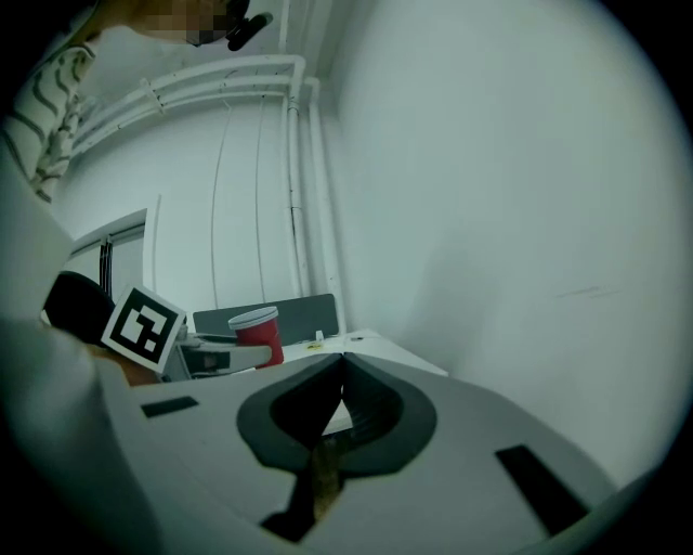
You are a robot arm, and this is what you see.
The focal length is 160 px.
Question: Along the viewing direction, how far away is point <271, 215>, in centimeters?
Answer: 97.6

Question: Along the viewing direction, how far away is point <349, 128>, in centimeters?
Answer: 99.3

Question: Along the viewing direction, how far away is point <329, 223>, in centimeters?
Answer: 100.0

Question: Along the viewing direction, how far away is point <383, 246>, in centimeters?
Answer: 82.2

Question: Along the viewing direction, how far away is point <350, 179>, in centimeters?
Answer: 110.0

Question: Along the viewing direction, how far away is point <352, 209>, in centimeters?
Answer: 112.8

